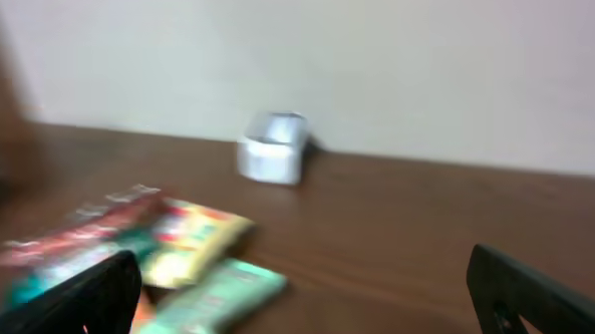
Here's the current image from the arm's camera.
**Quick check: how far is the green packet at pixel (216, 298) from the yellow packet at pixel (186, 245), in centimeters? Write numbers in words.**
Eight centimetres

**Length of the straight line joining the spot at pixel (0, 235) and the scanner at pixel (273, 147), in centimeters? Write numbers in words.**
Thirty-nine centimetres

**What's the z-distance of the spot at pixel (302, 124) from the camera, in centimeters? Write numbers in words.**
Fifty-three centimetres

